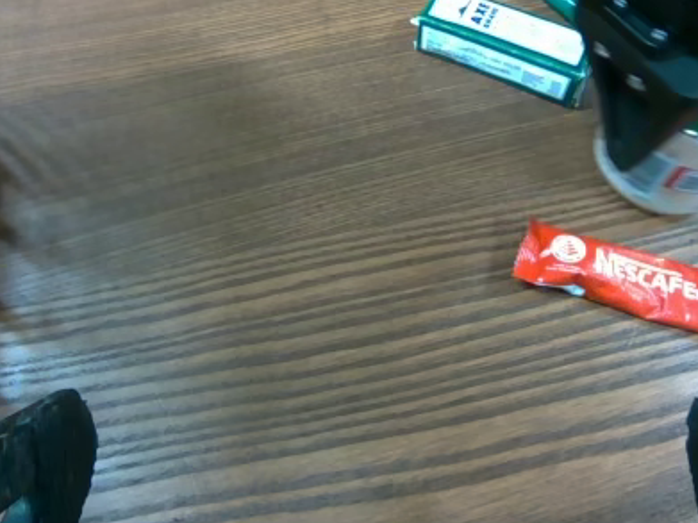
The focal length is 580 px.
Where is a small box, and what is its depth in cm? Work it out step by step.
Pixel: (477, 33)
Opposite edges: (490, 75), (515, 8)
Size in the image = √((515 − 490)² + (75 − 8)²) = 72 px
Physical size ≈ 3.7 cm
Depth = focal length × physical size / size in the image = 580 × 3.7 / 72 = 29.8 cm
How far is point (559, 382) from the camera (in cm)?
23.8
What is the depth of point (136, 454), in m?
0.221
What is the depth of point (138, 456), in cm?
22.1
